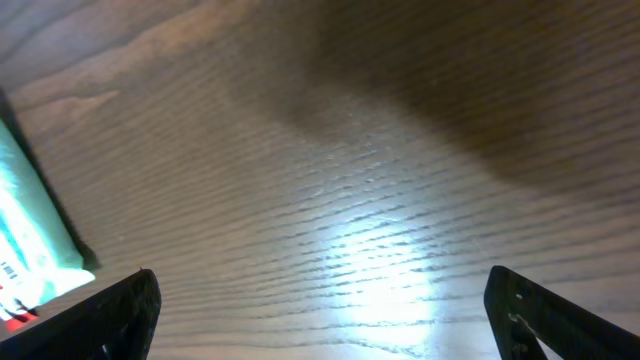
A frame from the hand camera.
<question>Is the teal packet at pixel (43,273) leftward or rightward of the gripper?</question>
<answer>For the teal packet at pixel (43,273), it's left.</answer>
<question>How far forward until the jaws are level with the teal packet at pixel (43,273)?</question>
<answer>The teal packet at pixel (43,273): 9.3 cm.</answer>
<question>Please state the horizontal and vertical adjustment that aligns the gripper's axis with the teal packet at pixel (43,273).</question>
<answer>Move the gripper 18.0 cm to the left and 7.3 cm down.</answer>
